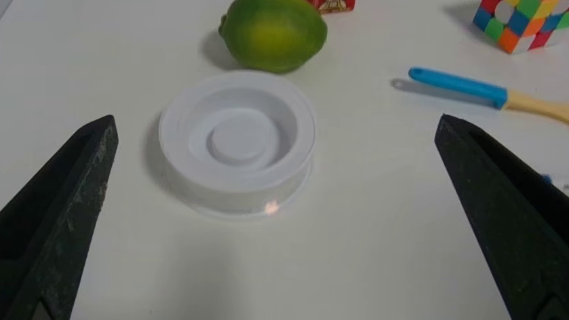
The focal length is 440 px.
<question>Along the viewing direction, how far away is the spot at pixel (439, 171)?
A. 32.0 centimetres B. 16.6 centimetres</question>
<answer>A. 32.0 centimetres</answer>
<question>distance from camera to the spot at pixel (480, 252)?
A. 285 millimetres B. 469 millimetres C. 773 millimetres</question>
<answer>A. 285 millimetres</answer>
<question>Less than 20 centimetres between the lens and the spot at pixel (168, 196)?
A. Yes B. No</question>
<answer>B. No</answer>
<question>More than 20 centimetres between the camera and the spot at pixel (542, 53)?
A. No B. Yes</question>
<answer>B. Yes</answer>
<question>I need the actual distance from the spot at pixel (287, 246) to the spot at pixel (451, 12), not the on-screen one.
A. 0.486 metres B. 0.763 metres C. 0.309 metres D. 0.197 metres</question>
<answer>C. 0.309 metres</answer>
